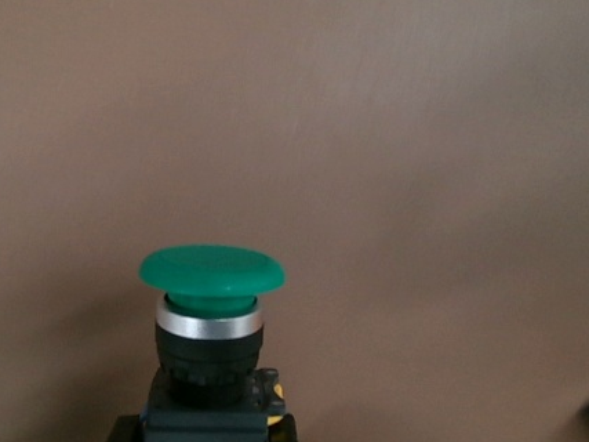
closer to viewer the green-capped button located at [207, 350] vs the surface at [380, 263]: green-capped button located at [207, 350]
